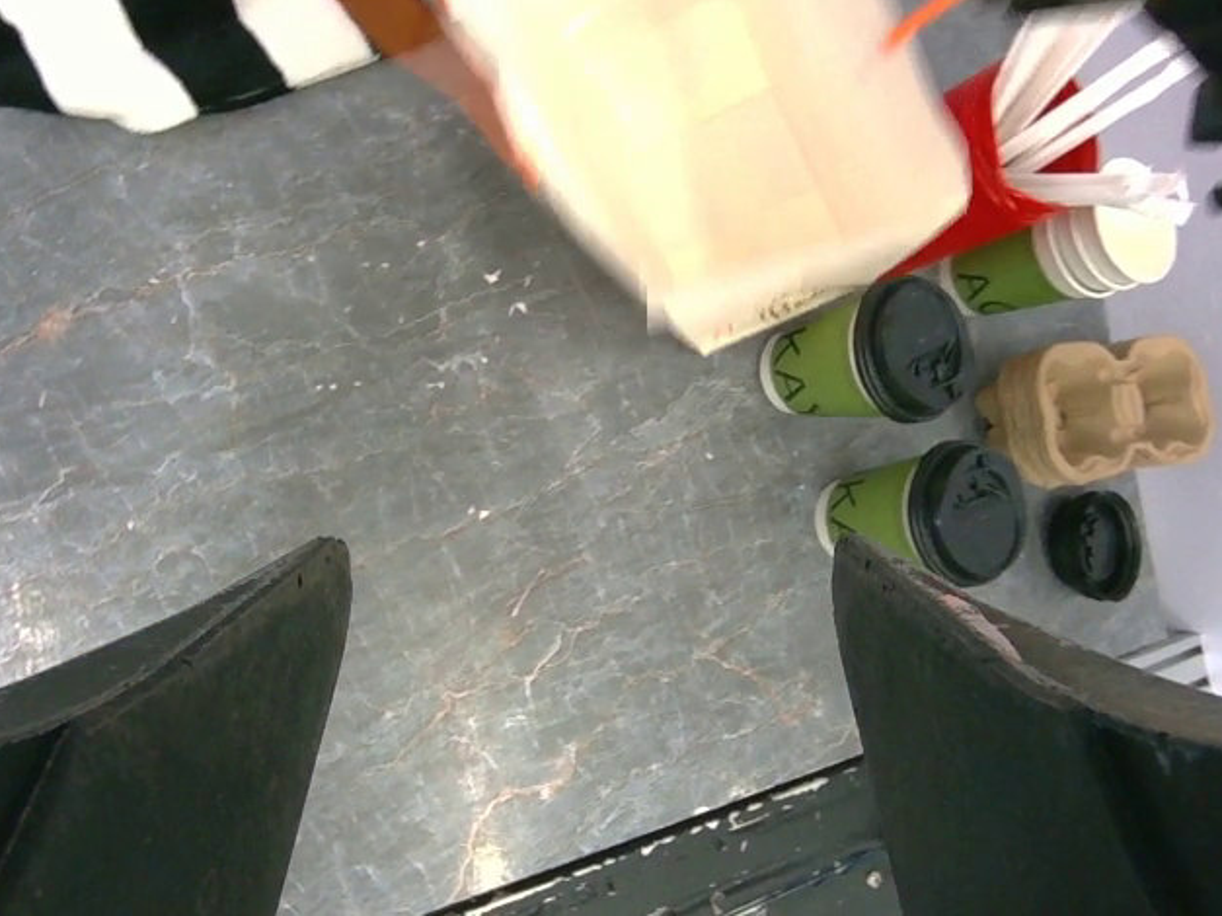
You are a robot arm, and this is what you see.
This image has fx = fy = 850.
**How far is the moulded pulp carrier at pixel x=1098, y=410 away from the loose black lid at pixel x=1098, y=546?**
5.0 inches.

**Width of the moulded pulp carrier please.**
4.2 inches.

**What's the distance from my viewpoint to the loose black lid?**
27.9 inches.

